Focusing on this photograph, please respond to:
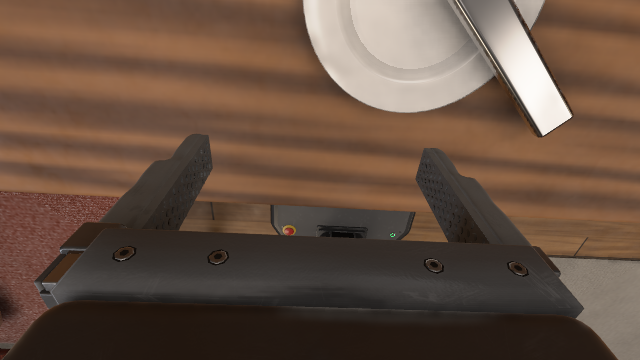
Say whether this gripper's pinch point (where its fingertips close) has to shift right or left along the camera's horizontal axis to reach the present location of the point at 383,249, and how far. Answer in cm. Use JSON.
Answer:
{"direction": "right", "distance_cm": 1.7}

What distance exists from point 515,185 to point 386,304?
0.422 m

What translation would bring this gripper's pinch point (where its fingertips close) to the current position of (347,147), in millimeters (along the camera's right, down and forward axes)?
(35, -28, 208)

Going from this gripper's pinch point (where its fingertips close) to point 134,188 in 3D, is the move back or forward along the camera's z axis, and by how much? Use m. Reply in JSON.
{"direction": "back", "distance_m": 0.052}

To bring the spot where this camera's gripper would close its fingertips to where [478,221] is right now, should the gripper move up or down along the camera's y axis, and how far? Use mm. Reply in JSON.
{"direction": "down", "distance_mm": 27}

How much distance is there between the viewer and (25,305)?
87.9 cm

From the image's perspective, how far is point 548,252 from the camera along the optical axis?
5.052 ft

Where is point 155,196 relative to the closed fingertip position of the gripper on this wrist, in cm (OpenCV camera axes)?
(-5.7, 1.8, -5.5)

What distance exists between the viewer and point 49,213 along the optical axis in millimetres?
704

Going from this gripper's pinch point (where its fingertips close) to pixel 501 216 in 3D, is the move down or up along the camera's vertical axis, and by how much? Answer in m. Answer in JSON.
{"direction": "down", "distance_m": 0.025}

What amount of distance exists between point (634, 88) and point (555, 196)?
14.9cm

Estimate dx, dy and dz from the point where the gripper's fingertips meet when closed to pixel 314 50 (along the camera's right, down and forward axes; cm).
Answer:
(-0.4, -11.3, 13.2)

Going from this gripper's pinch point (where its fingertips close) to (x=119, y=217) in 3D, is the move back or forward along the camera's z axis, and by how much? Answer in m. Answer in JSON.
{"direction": "back", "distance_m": 0.067}

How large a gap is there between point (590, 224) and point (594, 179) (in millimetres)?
1403

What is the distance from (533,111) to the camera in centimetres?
31.4

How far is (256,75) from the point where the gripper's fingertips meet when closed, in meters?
0.199

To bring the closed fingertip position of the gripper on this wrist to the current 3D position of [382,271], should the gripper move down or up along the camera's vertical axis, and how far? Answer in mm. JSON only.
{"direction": "down", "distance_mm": 33}

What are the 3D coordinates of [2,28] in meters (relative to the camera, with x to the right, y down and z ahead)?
(-0.307, -0.147, 0.296)

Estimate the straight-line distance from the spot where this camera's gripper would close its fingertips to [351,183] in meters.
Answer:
0.240

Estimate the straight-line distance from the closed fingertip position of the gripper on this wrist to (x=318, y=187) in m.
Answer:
0.239
